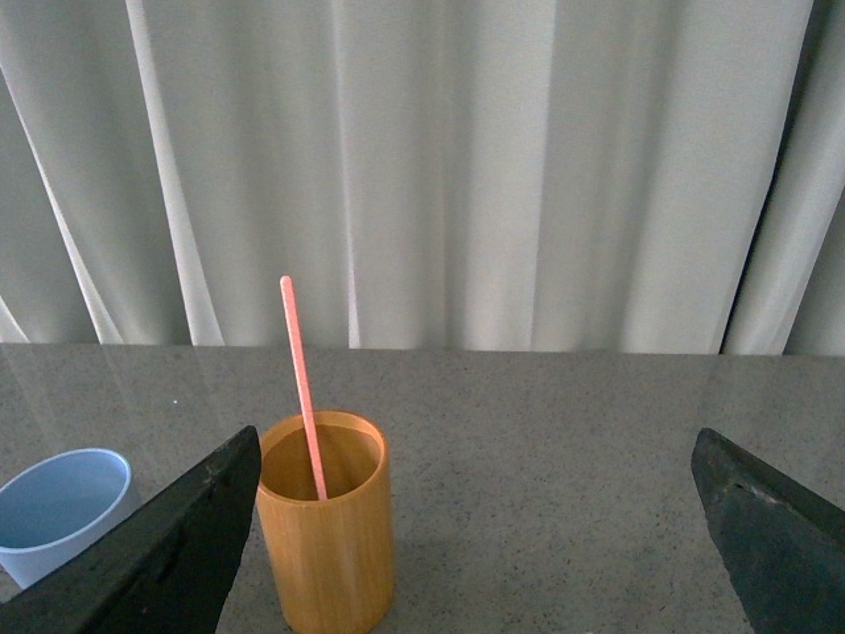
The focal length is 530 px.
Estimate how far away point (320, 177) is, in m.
0.583
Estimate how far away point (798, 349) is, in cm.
64.5
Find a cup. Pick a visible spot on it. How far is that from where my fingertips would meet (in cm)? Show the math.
Where the fingertips would meet: at (464, 441), depth ≈ 10.0 cm
Cup: at (330, 547), depth ≈ 29.2 cm
Ahead = object depth - fingertip depth = 29.2 - 10.0 = 19.2 cm
Right of the fingertips ≈ -5.9 cm
Down from the fingertips ≈ 10.2 cm
Total distance = sqrt(ahead^2 + right^2 + down^2) = sqrt(19.2^2 + (-5.9)^2 + 10.2^2) = 22.5 cm
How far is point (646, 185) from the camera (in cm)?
55.3
